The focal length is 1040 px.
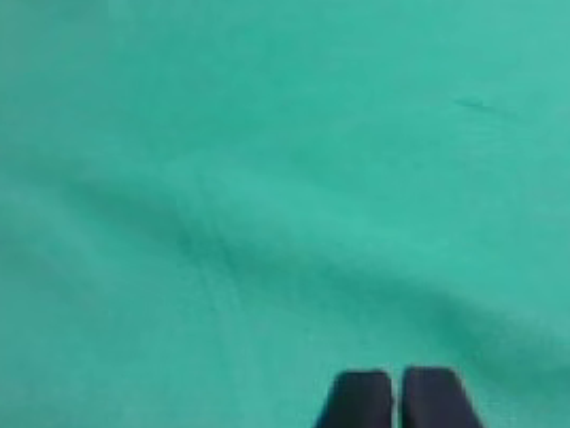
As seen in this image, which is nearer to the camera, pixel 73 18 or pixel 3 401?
pixel 3 401

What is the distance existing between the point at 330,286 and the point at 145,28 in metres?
0.173

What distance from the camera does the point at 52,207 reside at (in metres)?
0.377

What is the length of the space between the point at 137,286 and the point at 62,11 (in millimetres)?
178

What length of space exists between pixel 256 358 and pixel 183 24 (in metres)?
0.178

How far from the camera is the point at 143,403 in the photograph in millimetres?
307

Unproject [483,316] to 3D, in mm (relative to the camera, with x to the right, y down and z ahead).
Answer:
(56, 29, 293)

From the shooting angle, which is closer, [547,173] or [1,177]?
[547,173]

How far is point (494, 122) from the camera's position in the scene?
34.7cm

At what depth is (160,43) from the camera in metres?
0.429

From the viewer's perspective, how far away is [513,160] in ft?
1.094

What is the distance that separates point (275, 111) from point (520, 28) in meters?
0.095

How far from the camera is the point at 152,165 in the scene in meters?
0.376

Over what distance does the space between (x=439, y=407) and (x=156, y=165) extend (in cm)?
27.8

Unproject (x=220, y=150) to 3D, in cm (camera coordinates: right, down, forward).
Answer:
(-2.3, -2.3, 37.1)

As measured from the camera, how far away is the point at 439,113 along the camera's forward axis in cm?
35.7

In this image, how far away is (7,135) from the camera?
0.414 metres

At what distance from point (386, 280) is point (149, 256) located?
0.267ft

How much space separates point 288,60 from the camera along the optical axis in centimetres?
39.9

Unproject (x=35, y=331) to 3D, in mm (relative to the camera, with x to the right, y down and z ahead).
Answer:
(-77, 36, 337)
